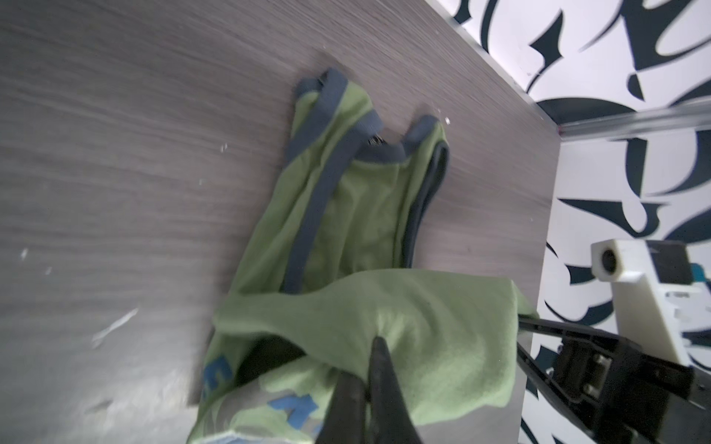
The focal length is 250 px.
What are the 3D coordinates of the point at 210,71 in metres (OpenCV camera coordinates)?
(-0.103, -0.094, 0.173)

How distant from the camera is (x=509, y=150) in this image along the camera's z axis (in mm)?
431

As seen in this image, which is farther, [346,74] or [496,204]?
[496,204]

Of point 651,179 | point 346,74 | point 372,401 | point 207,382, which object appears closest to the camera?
point 372,401

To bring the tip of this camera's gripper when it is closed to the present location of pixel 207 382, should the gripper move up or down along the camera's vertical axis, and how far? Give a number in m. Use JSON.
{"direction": "down", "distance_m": 0.056}

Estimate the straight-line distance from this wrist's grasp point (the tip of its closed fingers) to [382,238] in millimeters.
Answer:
182

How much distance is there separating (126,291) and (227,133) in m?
0.115

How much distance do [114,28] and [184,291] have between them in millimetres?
155

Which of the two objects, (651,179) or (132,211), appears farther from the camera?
(651,179)

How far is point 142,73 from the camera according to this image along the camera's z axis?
15.2cm

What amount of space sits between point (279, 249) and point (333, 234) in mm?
54

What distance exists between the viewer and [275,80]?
0.198 meters

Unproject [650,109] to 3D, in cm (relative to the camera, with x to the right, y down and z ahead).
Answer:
(56.7, -19.4, 48.0)

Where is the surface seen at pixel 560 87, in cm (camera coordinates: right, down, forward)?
(37.4, -22.3, 45.8)

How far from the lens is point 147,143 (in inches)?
6.15

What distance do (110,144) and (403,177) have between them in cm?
23.6

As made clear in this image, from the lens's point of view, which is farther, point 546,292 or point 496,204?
point 546,292

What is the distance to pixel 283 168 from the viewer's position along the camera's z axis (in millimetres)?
206

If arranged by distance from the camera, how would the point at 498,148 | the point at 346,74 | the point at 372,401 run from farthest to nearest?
the point at 498,148
the point at 346,74
the point at 372,401

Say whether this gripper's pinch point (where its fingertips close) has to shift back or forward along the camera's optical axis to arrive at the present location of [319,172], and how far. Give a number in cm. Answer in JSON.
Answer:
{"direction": "forward", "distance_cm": 12.0}

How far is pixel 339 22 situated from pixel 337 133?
0.320ft

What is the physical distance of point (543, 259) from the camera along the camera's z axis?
22.31 inches

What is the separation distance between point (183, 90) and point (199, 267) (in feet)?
0.372

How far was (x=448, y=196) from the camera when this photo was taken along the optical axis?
0.342m

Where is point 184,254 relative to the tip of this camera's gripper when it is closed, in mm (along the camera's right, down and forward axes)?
(-120, -26, 76)

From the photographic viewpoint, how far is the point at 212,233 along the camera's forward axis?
18.0cm

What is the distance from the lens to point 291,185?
0.209 metres
